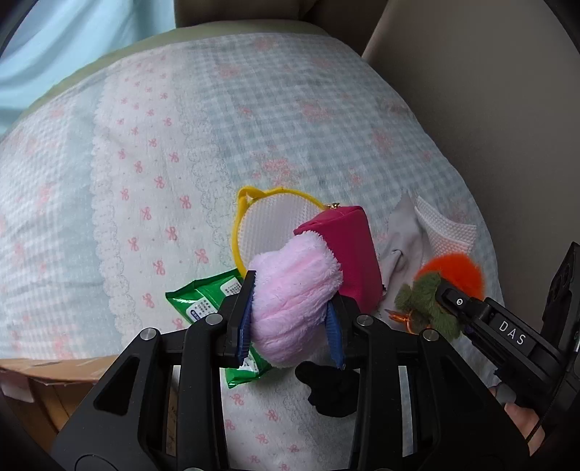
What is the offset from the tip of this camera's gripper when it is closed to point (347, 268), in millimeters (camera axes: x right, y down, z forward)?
(46, 2, 40)

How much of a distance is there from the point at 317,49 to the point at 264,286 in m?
0.460

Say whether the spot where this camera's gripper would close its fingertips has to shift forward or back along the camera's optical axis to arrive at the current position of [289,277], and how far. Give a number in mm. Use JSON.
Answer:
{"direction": "back", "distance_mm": 39}

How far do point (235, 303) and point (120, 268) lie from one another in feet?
0.602

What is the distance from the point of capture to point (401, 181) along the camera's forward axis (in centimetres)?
27.8

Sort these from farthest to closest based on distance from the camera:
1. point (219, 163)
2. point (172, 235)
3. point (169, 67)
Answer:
1. point (169, 67)
2. point (219, 163)
3. point (172, 235)

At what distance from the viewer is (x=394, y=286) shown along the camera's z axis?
0.230 m

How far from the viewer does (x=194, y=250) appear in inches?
8.15

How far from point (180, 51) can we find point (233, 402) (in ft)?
1.737

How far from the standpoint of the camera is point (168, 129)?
23.9 cm

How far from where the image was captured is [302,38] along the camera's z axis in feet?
1.172

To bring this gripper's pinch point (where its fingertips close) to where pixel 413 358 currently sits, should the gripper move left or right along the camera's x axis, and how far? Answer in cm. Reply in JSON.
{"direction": "right", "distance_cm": 4.5}

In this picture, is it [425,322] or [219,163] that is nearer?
[425,322]

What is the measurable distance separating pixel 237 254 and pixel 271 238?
0.035 metres

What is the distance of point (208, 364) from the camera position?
0.176 feet

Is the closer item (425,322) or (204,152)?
(425,322)

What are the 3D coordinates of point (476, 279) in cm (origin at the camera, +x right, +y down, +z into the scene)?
(15.1, 4.7, 13.0)

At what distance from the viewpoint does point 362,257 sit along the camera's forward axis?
0.585ft

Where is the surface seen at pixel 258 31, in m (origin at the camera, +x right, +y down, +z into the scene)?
(-0.069, -0.413, 0.350)

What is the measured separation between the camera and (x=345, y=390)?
0.500ft

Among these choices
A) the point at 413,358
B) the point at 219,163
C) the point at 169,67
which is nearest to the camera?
the point at 413,358

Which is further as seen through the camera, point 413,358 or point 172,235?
point 172,235

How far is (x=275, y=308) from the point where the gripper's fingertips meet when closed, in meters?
0.044

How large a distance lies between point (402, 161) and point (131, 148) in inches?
14.75

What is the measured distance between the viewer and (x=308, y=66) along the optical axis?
0.324m

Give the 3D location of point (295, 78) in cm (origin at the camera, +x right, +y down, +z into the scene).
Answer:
(0.9, -22.9, 30.6)

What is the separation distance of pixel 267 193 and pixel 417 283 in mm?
155
